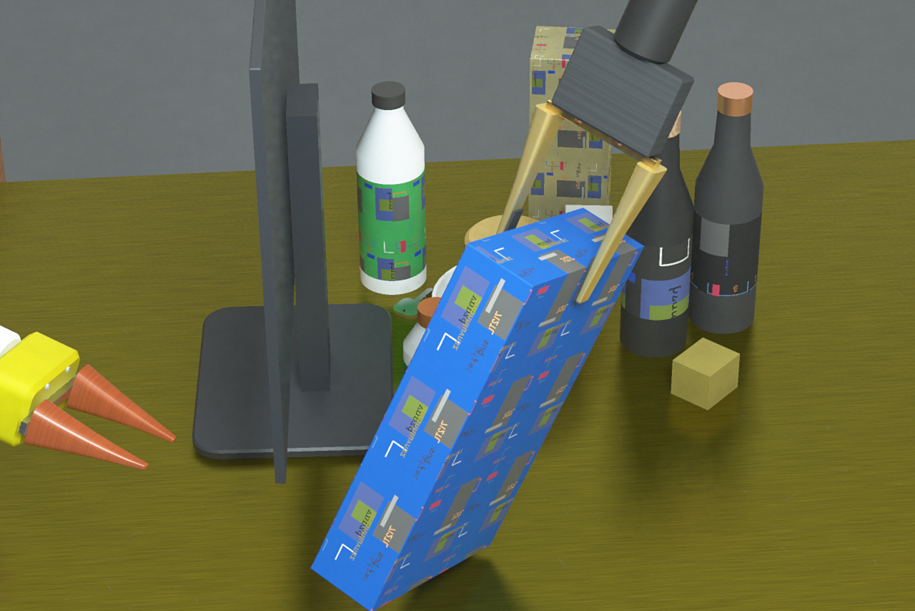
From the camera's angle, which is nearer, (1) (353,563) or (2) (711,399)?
(1) (353,563)

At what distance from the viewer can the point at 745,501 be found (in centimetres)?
192.0

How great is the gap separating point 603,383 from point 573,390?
29 millimetres

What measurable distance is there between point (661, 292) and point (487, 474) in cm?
36.8

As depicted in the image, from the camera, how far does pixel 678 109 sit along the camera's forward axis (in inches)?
64.36

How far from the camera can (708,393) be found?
2.016 m

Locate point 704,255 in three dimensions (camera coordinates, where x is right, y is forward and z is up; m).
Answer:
(0.218, 2.085, 0.045)

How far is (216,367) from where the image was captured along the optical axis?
2067mm

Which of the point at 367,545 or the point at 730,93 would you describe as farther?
the point at 730,93

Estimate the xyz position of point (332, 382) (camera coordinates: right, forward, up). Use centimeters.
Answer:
(-10.8, 204.7, -6.7)

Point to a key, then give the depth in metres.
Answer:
[410,305], 2.159 metres

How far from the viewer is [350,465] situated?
6.445ft

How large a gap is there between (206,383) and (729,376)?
45.2 cm

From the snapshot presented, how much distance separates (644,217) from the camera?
2.018m

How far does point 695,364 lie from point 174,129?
205.8 centimetres

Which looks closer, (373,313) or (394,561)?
(394,561)

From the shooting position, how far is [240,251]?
88.35 inches

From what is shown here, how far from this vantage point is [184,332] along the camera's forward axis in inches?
83.89
